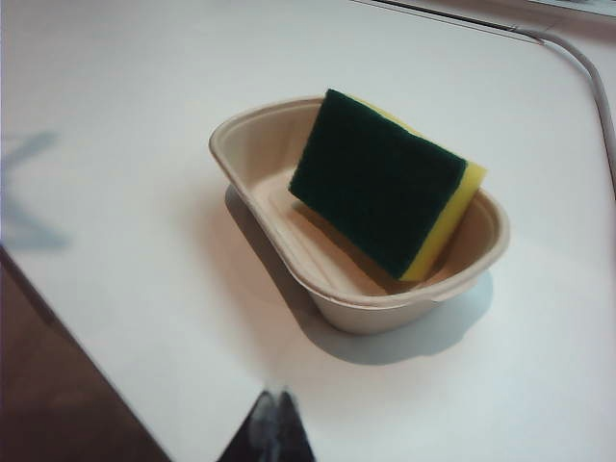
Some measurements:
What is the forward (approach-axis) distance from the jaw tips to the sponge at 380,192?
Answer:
About 15.3 centimeters, forward only.
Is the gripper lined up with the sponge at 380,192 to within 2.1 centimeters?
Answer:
no
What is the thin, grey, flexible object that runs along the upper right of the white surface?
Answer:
It appears to be a cable or cord.
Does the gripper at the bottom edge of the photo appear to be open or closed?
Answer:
It appears to be closed.
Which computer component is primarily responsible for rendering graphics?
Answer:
The graphics processing unit (GPU).
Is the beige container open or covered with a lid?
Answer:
The beige container is open, with no lid on it.
